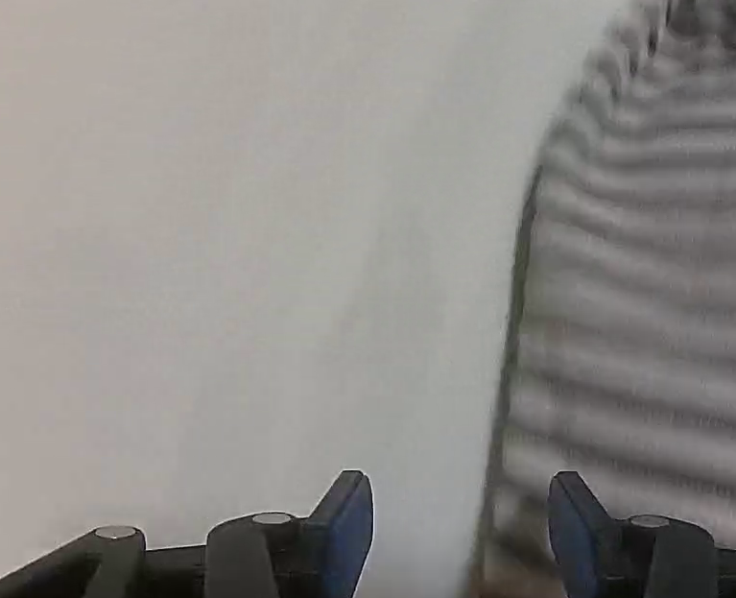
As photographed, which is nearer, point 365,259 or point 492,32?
point 365,259

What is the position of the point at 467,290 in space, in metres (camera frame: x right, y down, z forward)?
(0.031, -0.003, 0.226)

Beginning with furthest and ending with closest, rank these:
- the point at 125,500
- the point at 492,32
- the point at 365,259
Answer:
the point at 492,32 → the point at 365,259 → the point at 125,500

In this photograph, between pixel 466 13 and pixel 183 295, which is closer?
pixel 183 295

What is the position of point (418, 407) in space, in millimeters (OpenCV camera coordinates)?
(15, 32, 210)

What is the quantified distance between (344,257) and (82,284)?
8.5 centimetres

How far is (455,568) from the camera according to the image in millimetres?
192

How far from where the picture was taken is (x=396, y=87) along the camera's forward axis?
0.255 meters

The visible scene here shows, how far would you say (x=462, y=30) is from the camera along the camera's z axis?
0.269 m

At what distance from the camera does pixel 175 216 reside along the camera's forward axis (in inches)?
9.00

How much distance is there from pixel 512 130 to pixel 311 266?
3.56 inches

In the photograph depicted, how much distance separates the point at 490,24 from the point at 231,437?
0.187 meters

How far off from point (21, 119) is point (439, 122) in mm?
155

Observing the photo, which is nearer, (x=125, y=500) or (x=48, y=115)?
(x=125, y=500)

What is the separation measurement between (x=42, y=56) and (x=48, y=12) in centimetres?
2.4

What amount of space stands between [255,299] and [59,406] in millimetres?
70

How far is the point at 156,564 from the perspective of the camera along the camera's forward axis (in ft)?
0.301

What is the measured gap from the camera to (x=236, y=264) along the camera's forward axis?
0.733 ft

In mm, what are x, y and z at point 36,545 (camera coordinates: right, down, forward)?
(-99, 70, 186)

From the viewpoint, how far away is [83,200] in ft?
0.750

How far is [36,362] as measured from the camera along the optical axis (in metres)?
0.207

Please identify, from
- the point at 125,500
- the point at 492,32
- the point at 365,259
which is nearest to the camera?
the point at 125,500

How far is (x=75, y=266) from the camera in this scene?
0.219m
